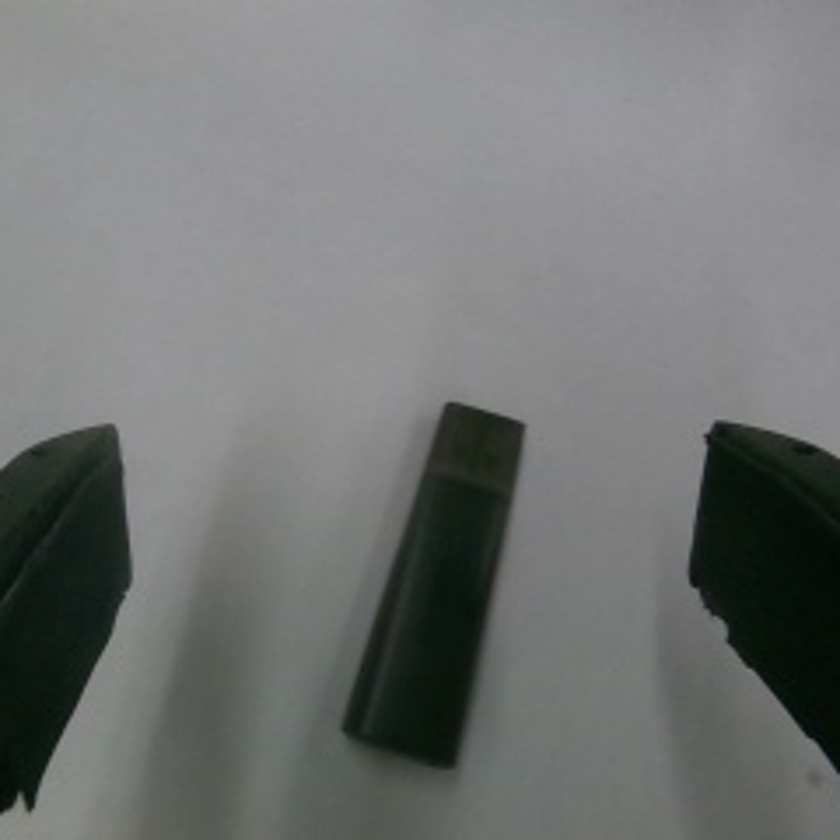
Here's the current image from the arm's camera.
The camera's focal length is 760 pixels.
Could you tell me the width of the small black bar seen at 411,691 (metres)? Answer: 0.017
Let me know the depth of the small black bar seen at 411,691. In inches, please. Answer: 4.8
